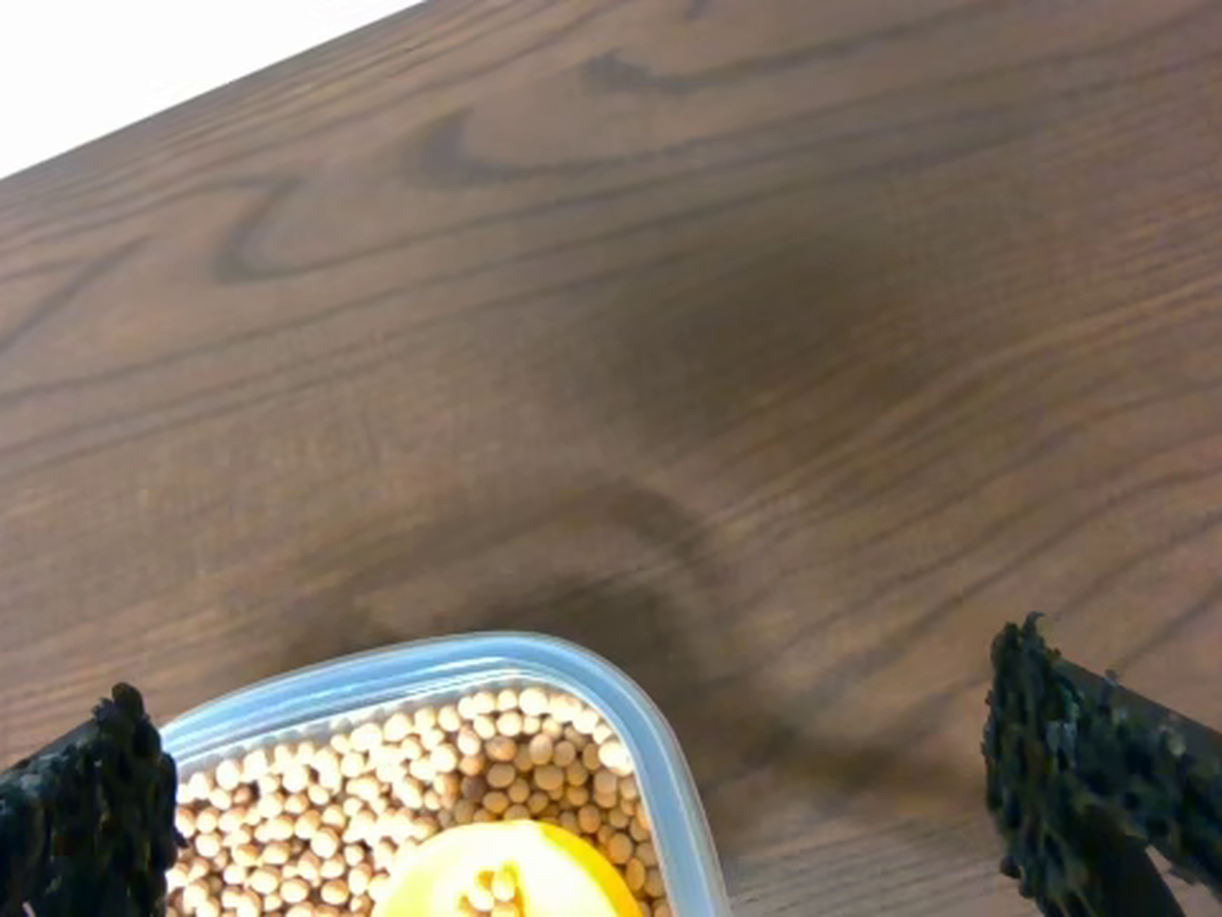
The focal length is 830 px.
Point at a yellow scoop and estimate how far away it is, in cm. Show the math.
Position in the image: (523, 864)
Opposite edges: (400, 868), (612, 868)
Apparent size = 612 − 400 = 212 px
True size ≈ 4.9 cm
Depth = focal length × true size / apparent size = 830 × 4.9 / 212 = 19.2 cm
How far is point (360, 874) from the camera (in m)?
0.21
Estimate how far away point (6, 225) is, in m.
0.37
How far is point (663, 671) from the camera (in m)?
0.25
